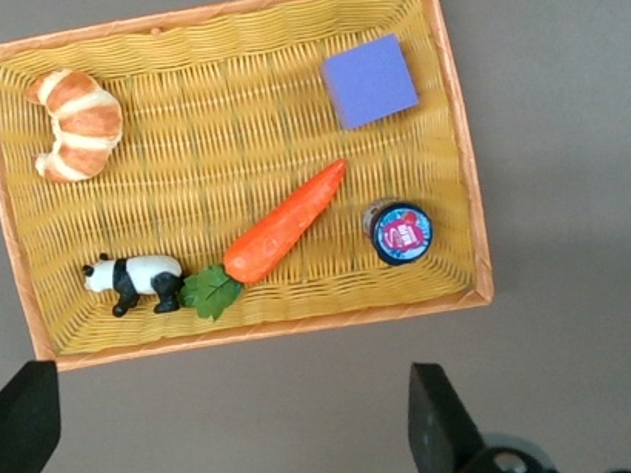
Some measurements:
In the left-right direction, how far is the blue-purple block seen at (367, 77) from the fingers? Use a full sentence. Seen from the wrist camera, the blue-purple block seen at (367, 77) is offset from the fingertips by 8.8 cm right.
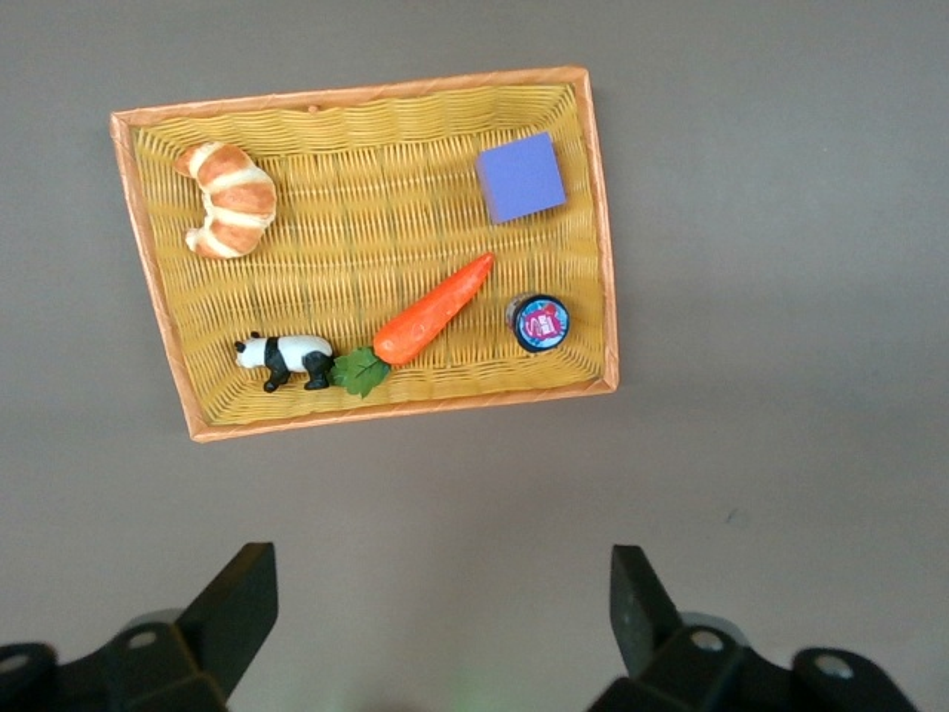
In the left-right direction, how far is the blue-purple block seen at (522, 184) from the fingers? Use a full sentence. Seen from the wrist camera, the blue-purple block seen at (522, 184) is offset from the fingertips by 4.7 cm right.
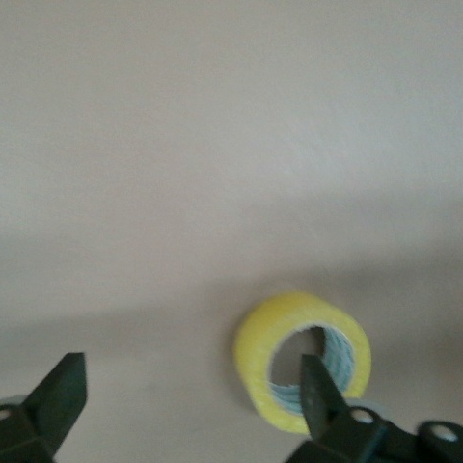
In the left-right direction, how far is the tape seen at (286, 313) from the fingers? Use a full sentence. Seen from the wrist camera, the tape seen at (286, 313) is offset from the fingertips by 6.7 cm right.
